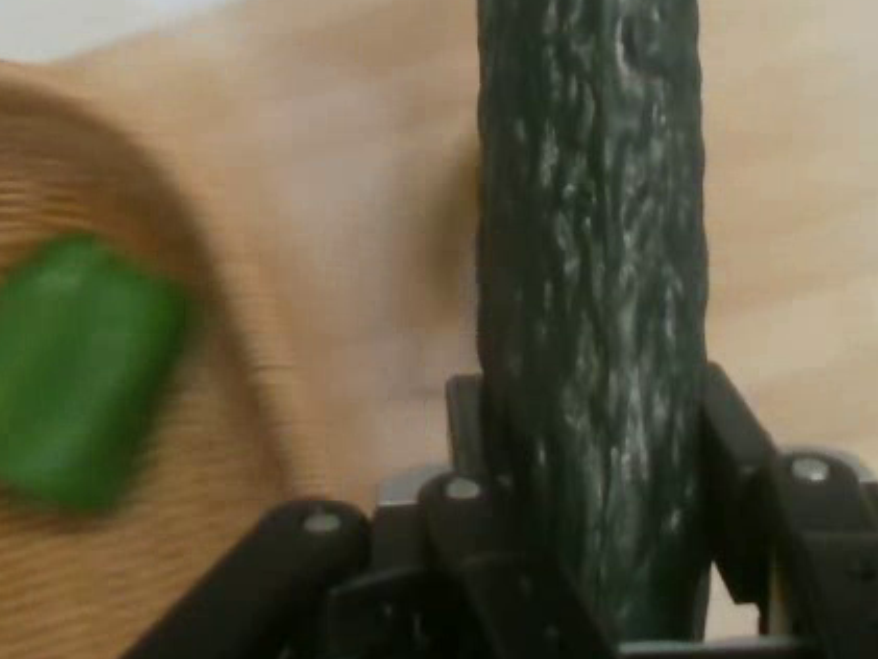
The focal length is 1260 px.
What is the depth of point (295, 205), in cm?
43.2
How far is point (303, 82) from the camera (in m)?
0.441
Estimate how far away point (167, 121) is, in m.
0.448
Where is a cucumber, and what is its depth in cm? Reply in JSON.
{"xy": [595, 151], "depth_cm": 15.9}
